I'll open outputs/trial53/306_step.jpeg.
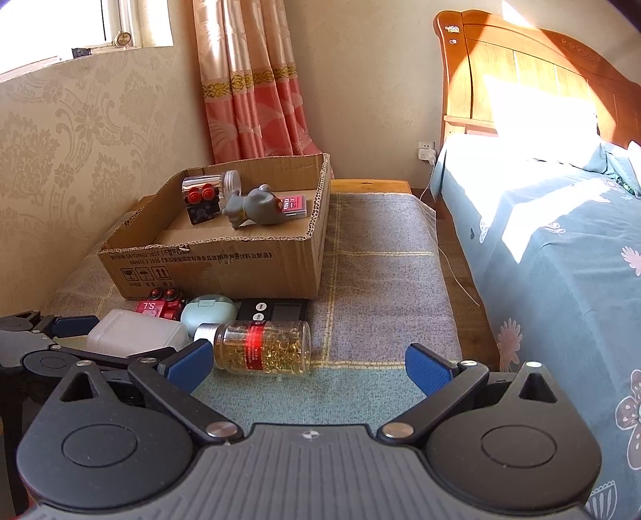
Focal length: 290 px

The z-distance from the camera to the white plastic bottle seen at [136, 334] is 22.4 centimeters.
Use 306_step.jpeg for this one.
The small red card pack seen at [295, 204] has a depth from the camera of 41.1 centimeters.
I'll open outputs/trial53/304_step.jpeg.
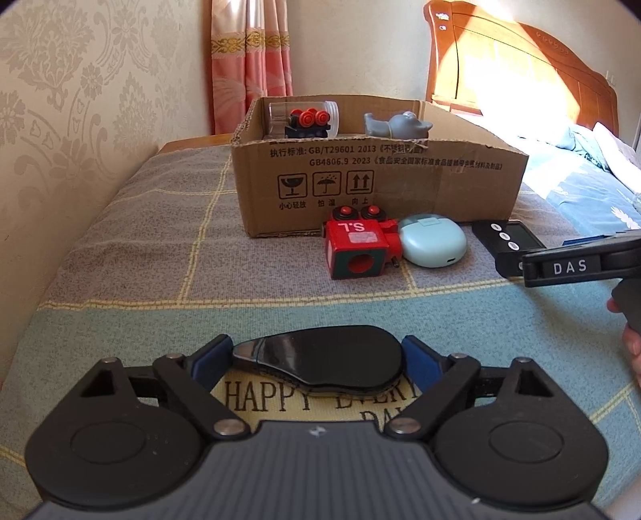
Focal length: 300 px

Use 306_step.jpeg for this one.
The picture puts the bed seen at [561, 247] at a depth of 48.8 centimeters.
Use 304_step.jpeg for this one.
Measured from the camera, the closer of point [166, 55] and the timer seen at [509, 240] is the timer seen at [509, 240].
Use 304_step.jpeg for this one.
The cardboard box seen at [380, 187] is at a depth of 21.3 centimeters.
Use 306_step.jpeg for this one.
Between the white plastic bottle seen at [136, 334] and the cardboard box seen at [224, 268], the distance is 10.5 centimeters.
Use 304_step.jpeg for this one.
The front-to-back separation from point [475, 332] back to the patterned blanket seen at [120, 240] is 5.3 centimeters.
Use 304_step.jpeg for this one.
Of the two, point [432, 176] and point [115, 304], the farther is point [432, 176].
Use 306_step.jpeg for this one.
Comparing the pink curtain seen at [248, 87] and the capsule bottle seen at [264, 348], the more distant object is the pink curtain.
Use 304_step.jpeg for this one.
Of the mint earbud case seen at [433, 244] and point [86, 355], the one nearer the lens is point [86, 355].
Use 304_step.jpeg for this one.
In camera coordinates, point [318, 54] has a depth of 113.5 centimeters.
